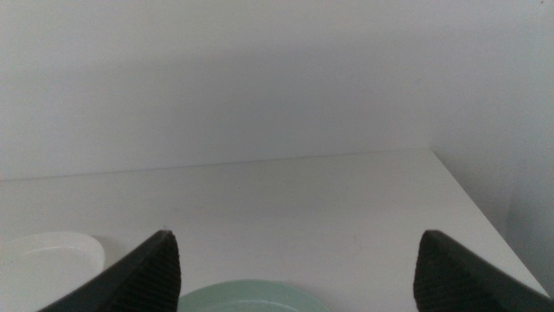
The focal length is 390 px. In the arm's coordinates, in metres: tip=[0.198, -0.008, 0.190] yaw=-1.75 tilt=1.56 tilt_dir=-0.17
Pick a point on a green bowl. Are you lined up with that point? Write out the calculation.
Green bowl: pixel (251, 296)
Spot straight below the gripper: below the picture
Offset right in the picture ≈ -0.047 m
Offset up in the picture ≈ 0.189 m
Picture right, in the arm's axes = (cos(yaw), sin(yaw)) = (cos(-1.75), sin(-1.75)) = (-0.178, -0.984)
Picture up, in the arm's axes = (-sin(yaw), cos(yaw)) = (0.984, -0.178)
Move = offset right * picture right + offset up * picture up = -0.047 * (-0.178, -0.984) + 0.189 * (0.984, -0.178) = (0.194, 0.013) m
Target = tip + move = (0.198, -0.008) + (0.194, 0.013) = (0.392, 0.005) m
Length of the move = sqrt(0.194^2 + 0.013^2) = 0.194 m
Lined up (within 0.02 m)? 0.194 >= 0.02, so no
